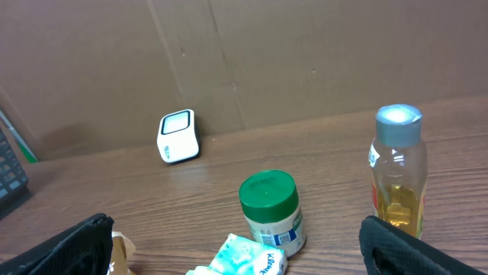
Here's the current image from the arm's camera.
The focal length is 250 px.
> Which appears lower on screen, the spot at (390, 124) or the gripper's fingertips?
The gripper's fingertips
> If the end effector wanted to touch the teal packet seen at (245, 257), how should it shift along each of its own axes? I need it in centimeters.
Right: 0.3 cm, down: 15.5 cm, forward: 11.4 cm
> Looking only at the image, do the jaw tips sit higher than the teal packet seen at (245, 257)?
Yes
